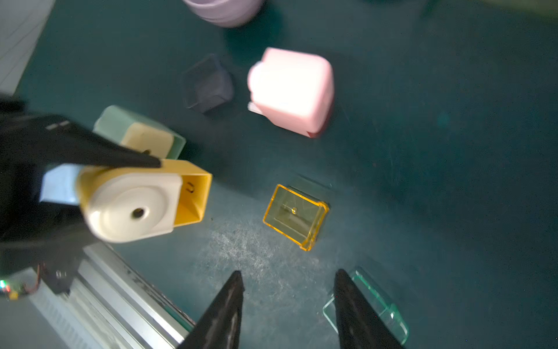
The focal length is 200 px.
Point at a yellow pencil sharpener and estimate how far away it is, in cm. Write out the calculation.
Location: (295, 213)
Edges: (268, 206), (319, 228)
Apparent span = sqrt((319 - 268)^2 + (228 - 206)^2) = 56 px
True span ≈ 6.8 cm
Distance = focal length * true span / apparent span = 200 * 6.8 / 56 = 24.3 cm
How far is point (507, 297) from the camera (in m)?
0.182
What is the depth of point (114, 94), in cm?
34.7
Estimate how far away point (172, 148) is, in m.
0.276
